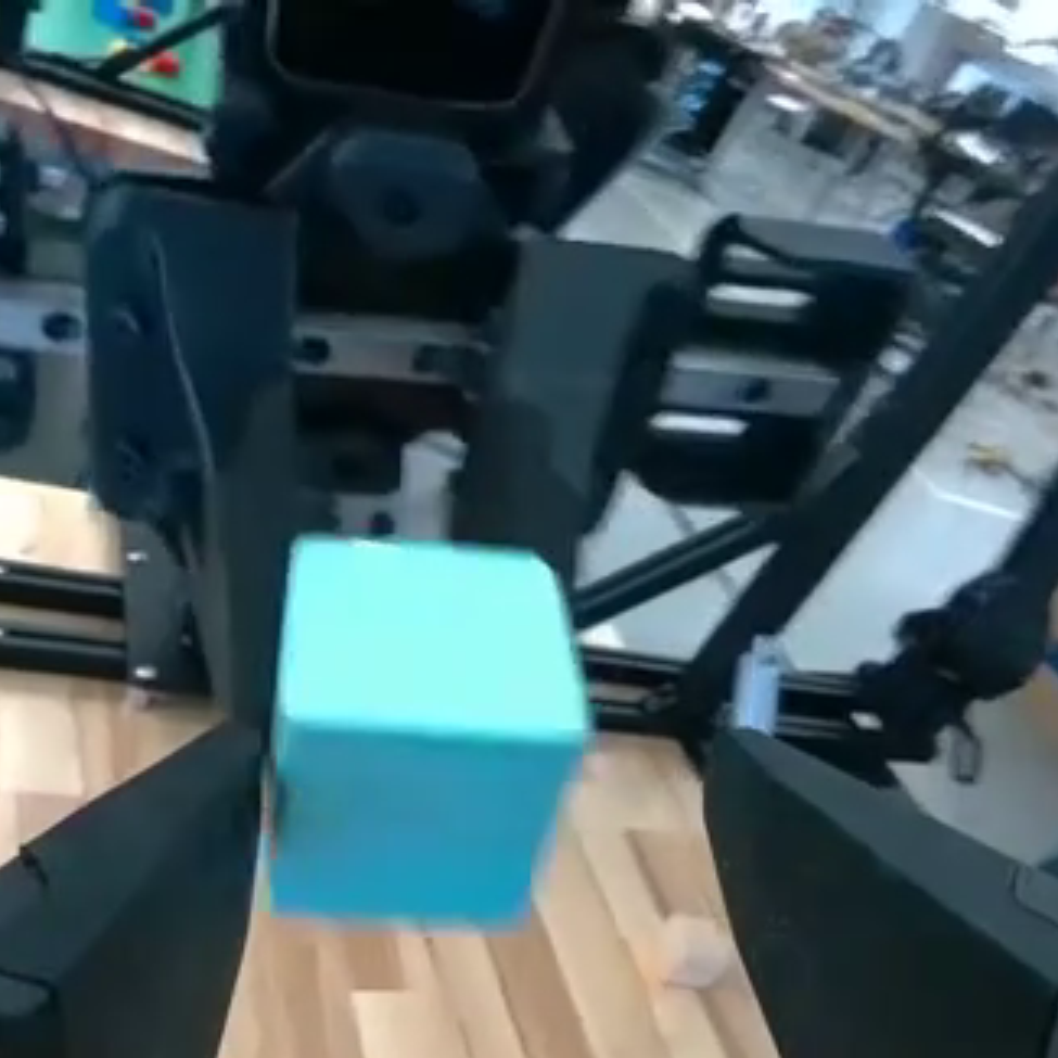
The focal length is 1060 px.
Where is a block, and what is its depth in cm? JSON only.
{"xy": [434, 695], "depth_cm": 10.3}
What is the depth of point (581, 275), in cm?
18.6
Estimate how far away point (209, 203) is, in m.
0.17
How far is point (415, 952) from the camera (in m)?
0.56
